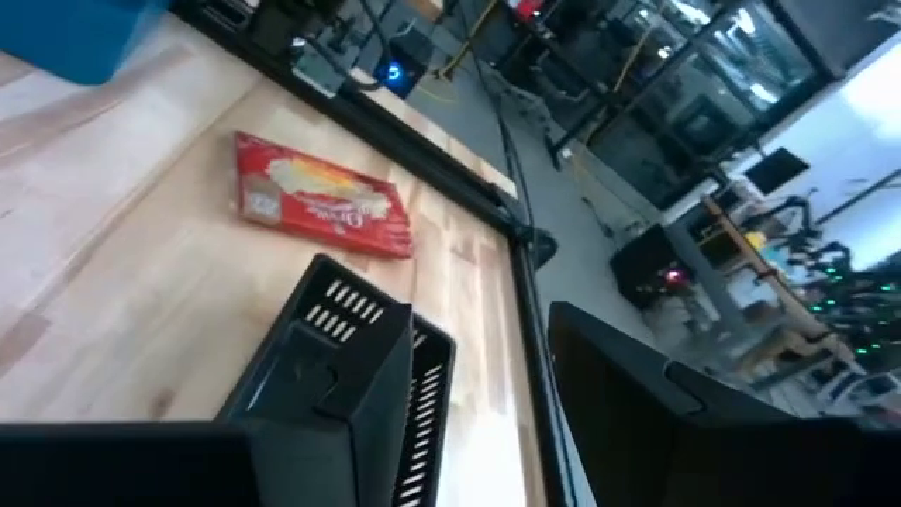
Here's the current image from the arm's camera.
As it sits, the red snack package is 0.8 in tall.
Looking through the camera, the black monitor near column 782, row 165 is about 138.9 in away.
